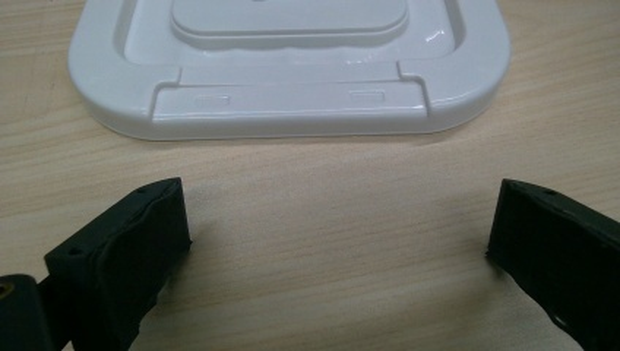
How much distance separates the camera from point <91, 149>?
11.6 centimeters

How much distance separates the camera from point <242, 47>?
12.7 centimeters

How much distance separates the camera from point <494, 249>?
8.9 centimeters

How much distance separates the camera from point <549, 142>?
11.6 centimeters

How much distance separates the camera from point <180, 50>?
12.8 centimeters

